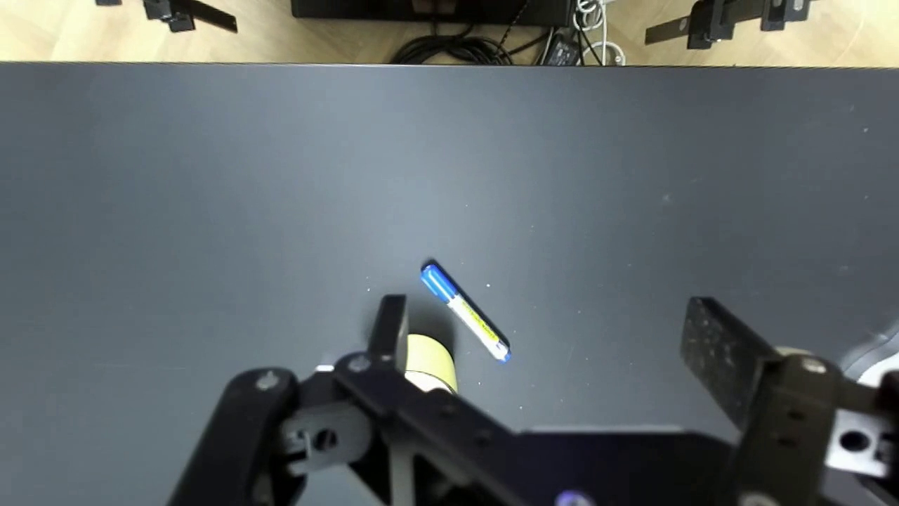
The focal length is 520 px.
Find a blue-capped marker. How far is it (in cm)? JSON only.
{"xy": [435, 280], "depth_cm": 51.0}
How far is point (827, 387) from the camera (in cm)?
10.8
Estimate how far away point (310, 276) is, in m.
0.518
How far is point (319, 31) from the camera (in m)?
1.215
